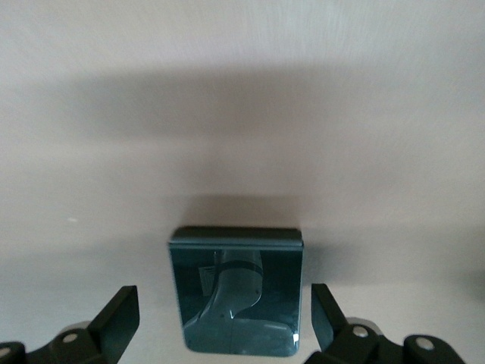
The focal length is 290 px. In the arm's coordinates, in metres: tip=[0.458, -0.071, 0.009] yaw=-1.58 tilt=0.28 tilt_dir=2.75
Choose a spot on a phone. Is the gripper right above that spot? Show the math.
Phone: at (236, 293)
Spot straight below the gripper: (225, 290)
Offset right in the image ≈ 0.008 m
Offset up in the image ≈ 0.004 m
Image right, in the arm's axes = (cos(yaw), sin(yaw)) = (cos(-1.58), sin(-1.58)) = (-0.009, -1.000)
Image up, in the arm's axes = (-sin(yaw), cos(yaw)) = (1.000, -0.009)
Move = offset right · image right + offset up · image up = 0.008 · (-0.009, -1.000) + 0.004 · (1.000, -0.009) = (0.004, -0.008) m
Target = tip + move = (0.458, -0.071) + (0.004, -0.008) = (0.462, -0.079) m
Distance to move = √(0.004² + (-0.008)²) = 0.009 m
Lined up (within 0.02 m)? 0.009 < 0.02, so yes
